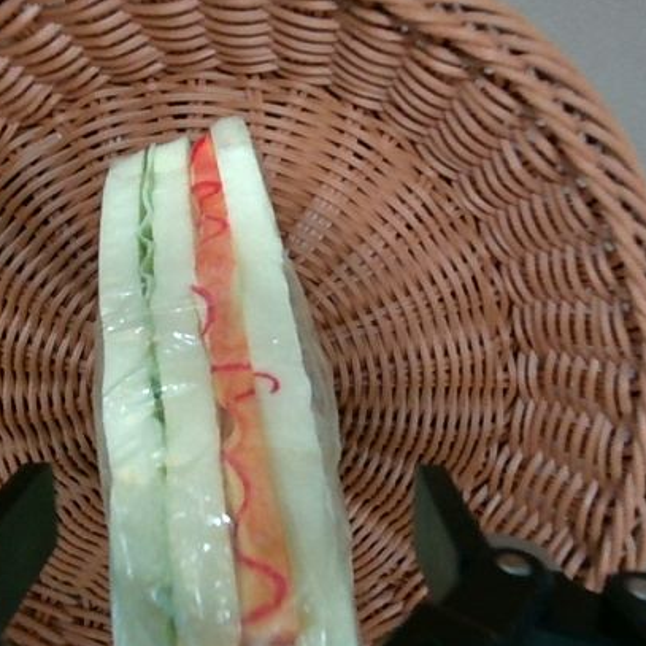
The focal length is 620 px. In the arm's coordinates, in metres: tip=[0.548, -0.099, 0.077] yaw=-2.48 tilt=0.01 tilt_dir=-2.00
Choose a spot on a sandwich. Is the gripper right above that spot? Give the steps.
Sandwich: pixel (210, 397)
Going straight down, the gripper lands at: (239, 475)
Gap right in the picture ≈ -0.006 m
Gap up in the picture ≈ 0.029 m
Picture right, in the arm's axes = (cos(yaw), sin(yaw)) = (cos(-2.48), sin(-2.48)) = (-0.789, -0.614)
Picture up, in the arm's axes = (-sin(yaw), cos(yaw)) = (0.614, -0.789)
Move = gap right × picture right + gap up × picture up = -0.006 × (-0.789, -0.614) + 0.029 × (0.614, -0.789) = (0.023, -0.019) m
New position = tip + move = (0.548, -0.099) + (0.023, -0.019) = (0.571, -0.118) m
Distance to move = √(0.023² + (-0.019)²) = 0.030 m
Lined up (within 0.02 m)? 0.030 ≥ 0.02, so no
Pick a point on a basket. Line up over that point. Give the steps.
Basket: pixel (488, 207)
Going straight down, the gripper lands at: (239, 475)
Gap right in the picture ≈ 0.081 m
Gap up in the picture ≈ 0.067 m
Picture right, in the arm's axes = (cos(yaw), sin(yaw)) = (cos(-2.48), sin(-2.48)) = (-0.789, -0.614)
Picture up, in the arm's axes = (-sin(yaw), cos(yaw)) = (0.614, -0.789)
Move = gap right × picture right + gap up × picture up = 0.081 × (-0.789, -0.614) + 0.067 × (0.614, -0.789) = (-0.023, -0.103) m
New position = tip + move = (0.548, -0.099) + (-0.023, -0.103) = (0.525, -0.202) m
Distance to move = √((-0.023)² + (-0.103)²) = 0.106 m
Already lined up (within 0.02 m)? 0.106 ≥ 0.02, so no
